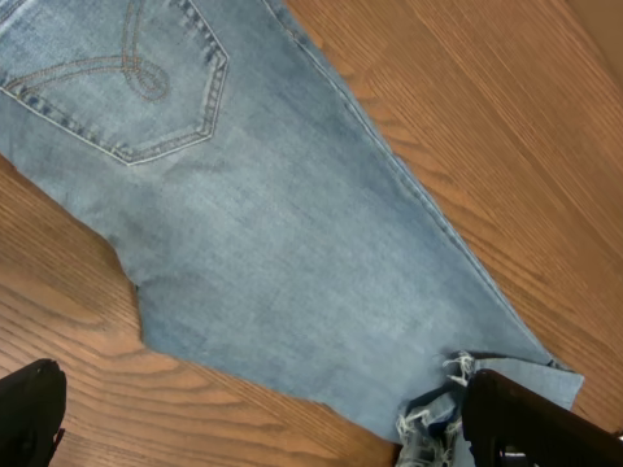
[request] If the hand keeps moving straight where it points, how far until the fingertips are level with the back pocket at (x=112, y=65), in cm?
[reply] 24.5 centimetres
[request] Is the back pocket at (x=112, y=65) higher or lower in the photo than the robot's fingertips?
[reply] higher
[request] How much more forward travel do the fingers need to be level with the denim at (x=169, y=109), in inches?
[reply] 9.8 inches
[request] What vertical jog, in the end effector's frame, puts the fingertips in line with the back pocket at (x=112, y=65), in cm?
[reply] up by 5.0 centimetres
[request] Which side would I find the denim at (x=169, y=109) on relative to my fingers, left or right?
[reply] left
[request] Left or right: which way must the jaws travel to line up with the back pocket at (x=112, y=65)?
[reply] left
